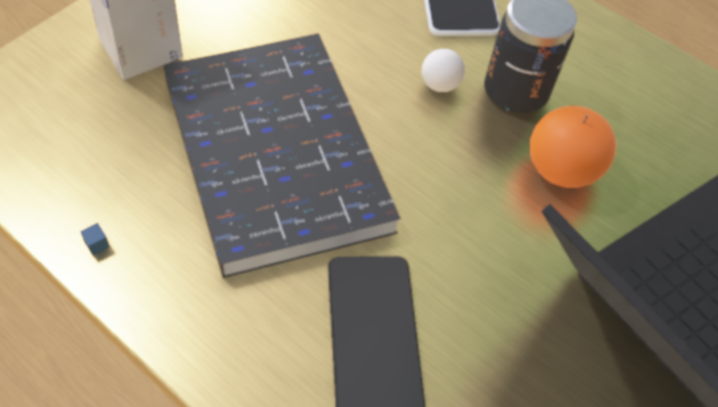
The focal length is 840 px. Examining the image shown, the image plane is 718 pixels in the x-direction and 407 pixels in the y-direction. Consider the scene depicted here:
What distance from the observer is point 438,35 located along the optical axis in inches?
36.05

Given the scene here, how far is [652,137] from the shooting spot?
2.819 ft

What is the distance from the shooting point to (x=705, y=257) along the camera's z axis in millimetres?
768

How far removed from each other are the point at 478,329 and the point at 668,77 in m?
0.374

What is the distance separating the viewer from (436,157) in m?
0.825

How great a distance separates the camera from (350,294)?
72.4cm

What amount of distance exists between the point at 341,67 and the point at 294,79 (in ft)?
0.223

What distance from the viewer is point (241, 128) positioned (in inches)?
31.34

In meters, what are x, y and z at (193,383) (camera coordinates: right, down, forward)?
(-0.134, 0.146, 0.676)

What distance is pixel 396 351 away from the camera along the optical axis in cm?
69.8

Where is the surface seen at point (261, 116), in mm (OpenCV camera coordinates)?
(-94, -84, 806)

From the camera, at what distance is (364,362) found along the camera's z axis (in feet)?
2.264

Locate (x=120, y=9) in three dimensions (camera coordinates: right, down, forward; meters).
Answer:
(-0.224, -0.182, 0.780)

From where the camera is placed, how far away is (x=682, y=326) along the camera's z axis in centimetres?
72.7
